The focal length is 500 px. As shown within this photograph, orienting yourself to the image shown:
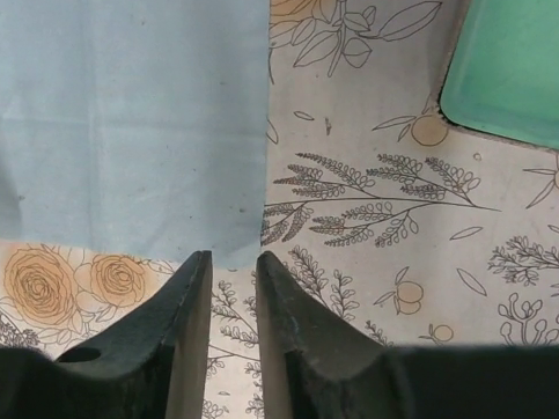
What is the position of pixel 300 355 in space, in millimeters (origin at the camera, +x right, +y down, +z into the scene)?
(3, 22, 74)

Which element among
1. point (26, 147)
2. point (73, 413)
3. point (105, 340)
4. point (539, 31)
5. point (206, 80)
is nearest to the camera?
point (73, 413)

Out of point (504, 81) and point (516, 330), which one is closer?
point (504, 81)

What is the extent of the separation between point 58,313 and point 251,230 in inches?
4.09

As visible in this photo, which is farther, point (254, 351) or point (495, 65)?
point (254, 351)

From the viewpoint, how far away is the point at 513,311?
0.187m

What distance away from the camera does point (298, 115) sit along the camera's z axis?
7.08 inches

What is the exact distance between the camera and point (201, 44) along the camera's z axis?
17.9 centimetres

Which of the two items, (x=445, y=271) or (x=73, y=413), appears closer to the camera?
(x=73, y=413)

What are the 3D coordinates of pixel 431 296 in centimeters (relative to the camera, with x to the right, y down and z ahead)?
(5.5, 3.2, 19.1)

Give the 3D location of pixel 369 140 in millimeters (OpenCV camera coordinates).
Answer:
(31, -24, 178)

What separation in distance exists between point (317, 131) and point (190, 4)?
0.211 ft

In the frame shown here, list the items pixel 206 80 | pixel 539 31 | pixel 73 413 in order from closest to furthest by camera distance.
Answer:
1. pixel 73 413
2. pixel 539 31
3. pixel 206 80

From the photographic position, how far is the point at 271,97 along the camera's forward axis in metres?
0.180

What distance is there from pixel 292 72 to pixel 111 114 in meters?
0.073

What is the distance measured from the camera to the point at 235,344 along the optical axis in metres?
0.212

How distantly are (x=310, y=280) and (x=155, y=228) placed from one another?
66 millimetres

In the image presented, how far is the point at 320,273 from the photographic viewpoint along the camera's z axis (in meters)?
0.196

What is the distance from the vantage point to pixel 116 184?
20.0 centimetres

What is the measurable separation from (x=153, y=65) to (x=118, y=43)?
0.016 m

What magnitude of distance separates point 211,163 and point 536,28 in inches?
4.58

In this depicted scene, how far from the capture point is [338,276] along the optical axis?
0.195m

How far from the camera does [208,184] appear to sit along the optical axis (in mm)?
193
